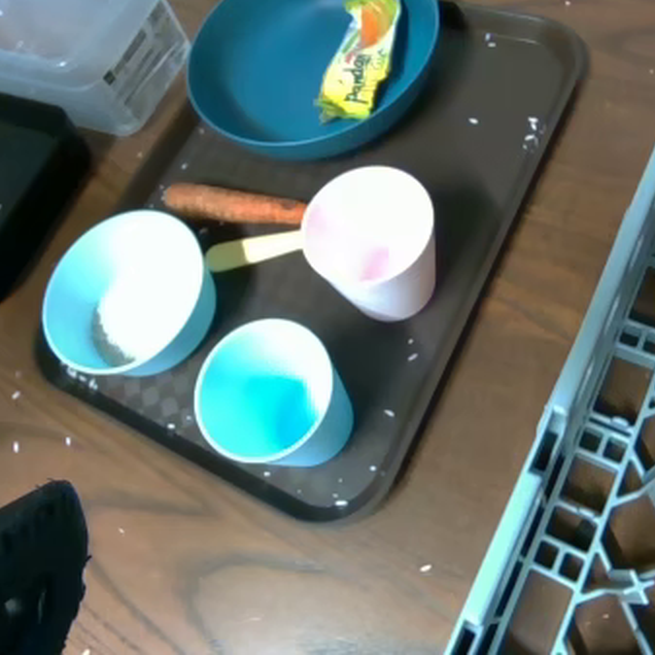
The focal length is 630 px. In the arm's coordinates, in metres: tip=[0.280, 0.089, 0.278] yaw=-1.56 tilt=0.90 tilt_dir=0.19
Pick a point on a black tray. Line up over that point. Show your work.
Black tray: pixel (473, 137)
Spot straight below the gripper: (484, 581)
Error right in the image ≈ 0.003 m
Error up in the image ≈ 0.305 m
Image right, in the arm's axes = (cos(yaw), sin(yaw)) = (cos(-1.56), sin(-1.56)) = (0.011, -1.000)
Image up, in the arm's axes = (-sin(yaw), cos(yaw)) = (1.000, 0.011)
Move = error right * image right + error up * image up = 0.003 * (0.011, -1.000) + 0.305 * (1.000, 0.011) = (0.305, 0.000) m
Goal = tip + move = (0.280, 0.089) + (0.305, 0.000) = (0.585, 0.089) m
Distance to move = sqrt(0.305^2 + 0.000^2) = 0.305 m
Already lined up (within 0.02 m)? 0.305 >= 0.02, so no
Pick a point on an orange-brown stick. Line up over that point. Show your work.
Orange-brown stick: pixel (205, 201)
Spot straight below the gripper: (484, 581)
Error right in the image ≈ -0.193 m
Error up in the image ≈ 0.259 m
Image right, in the arm's axes = (cos(yaw), sin(yaw)) = (cos(-1.56), sin(-1.56)) = (0.011, -1.000)
Image up, in the arm's axes = (-sin(yaw), cos(yaw)) = (1.000, 0.011)
Move = error right * image right + error up * image up = -0.193 * (0.011, -1.000) + 0.259 * (1.000, 0.011) = (0.257, 0.196) m
Goal = tip + move = (0.280, 0.089) + (0.257, 0.196) = (0.537, 0.285) m
Distance to move = sqrt(0.257^2 + 0.196^2) = 0.323 m
Already lined up (within 0.02 m)? 0.323 >= 0.02, so no
